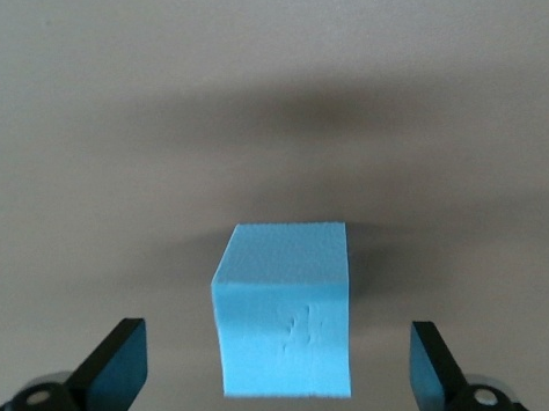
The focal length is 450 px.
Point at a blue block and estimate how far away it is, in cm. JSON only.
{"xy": [279, 283], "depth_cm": 19.2}
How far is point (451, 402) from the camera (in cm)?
10.8
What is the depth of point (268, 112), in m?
0.223
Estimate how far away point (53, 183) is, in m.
0.240
